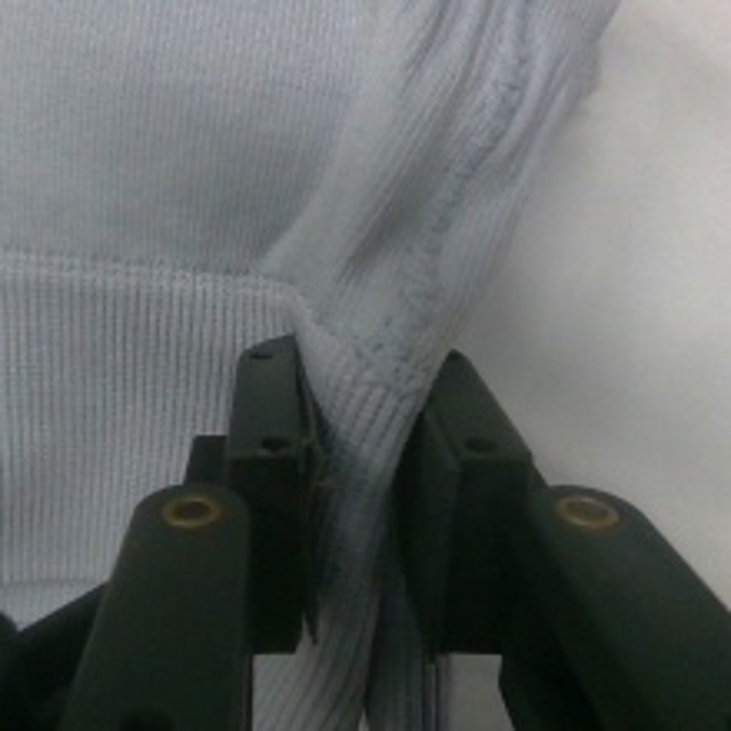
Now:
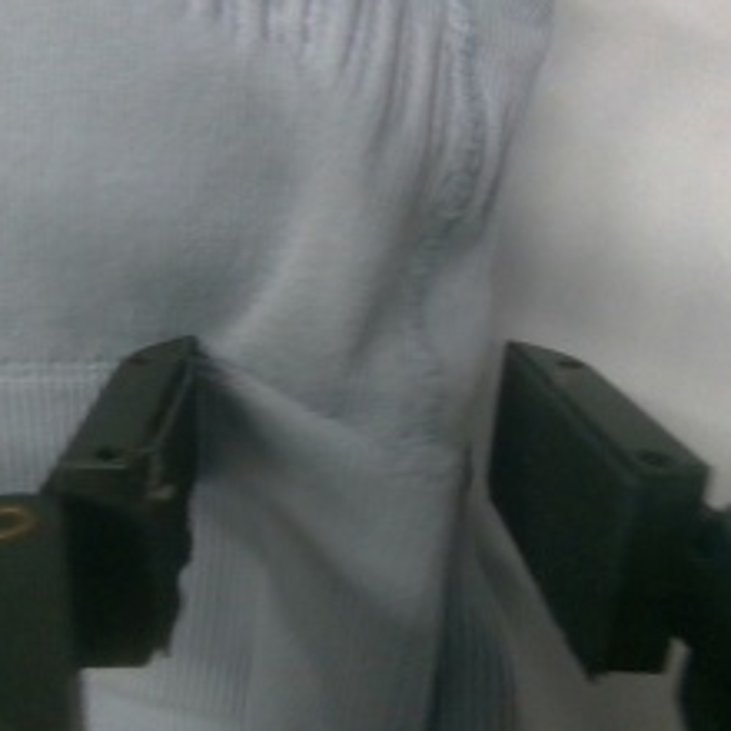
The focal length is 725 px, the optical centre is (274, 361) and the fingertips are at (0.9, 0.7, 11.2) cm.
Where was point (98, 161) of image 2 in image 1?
[159, 60]
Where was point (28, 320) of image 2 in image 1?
[77, 213]
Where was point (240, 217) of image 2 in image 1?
[292, 130]
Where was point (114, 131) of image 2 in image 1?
[178, 32]
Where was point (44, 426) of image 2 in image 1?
[84, 322]
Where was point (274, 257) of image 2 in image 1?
[320, 174]
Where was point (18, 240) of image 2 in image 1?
[75, 131]
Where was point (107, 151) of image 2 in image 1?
[169, 51]
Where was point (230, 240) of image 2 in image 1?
[280, 153]
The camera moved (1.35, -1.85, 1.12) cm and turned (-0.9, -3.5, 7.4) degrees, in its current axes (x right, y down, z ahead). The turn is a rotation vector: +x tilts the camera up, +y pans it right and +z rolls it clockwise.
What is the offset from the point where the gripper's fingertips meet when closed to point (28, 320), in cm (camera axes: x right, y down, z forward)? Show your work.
Match in image 1: (77, 213)
Lens distortion: small
Without the rotation = (77, 213) rotated by (0.9, 3.5, -7.4) degrees = (105, 227)
Disparity in y = 227 - 320 = -93 px
Pixels from centre = 227 - 361 = -134 px
Depth = (focal length * move down - pixels from centre * move ahead) / disparity = (725 * (-1.85) - (-134) * 1.12) / (-93) = (-1341.25 - (-150.08)) / (-93) = -1191.17 / (-93) = 12.8 cm
Right of the camera = (x - centre x) * depth / focal length = (28 - 274) * 12.8 / 725 = -4.3 cm
Down from the camera = (y - centre y) * depth / focal length = (320 - 361) * 12.8 / 725 = -0.7 cm
Offset = (right, down, depth) - fingertips = (-4.3, -0.7, 12.8) - (0.9, 0.7, 11.2) = (-5.2, -1.4, 1.6) cm
Between the fingers? no
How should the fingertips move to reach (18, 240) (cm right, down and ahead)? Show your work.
Match in image 1: (75, 131)
Lens distortion: small
Without the rotation = (75, 131) rotated by (0.9, 3.5, -7.4) degrees = (93, 147)
Disparity in y = 147 - 240 = -93 px
Pixels from centre = 147 - 361 = -214 px
Depth = (focal length * move down - pixels from centre * move ahead) / disparity = (725 * (-1.85) - (-214) * 1.12) / (-93) = (-1341.25 - (-239.68)) / (-93) = -1101.57 / (-93) = 11.8 cm
Right of the camera = (x - centre x) * depth / focal length = (18 - 274) * 11.8 / 725 = -4.2 cm
Down from the camera = (y - centre y) * depth / focal length = (240 - 361) * 11.8 / 725 = -2.0 cm
Offset = (right, down, depth) - fingertips = (-4.2, -2.0, 11.8) - (0.9, 0.7, 11.2) = (-5.1, -2.7, 0.6) cm
Between the fingers? no
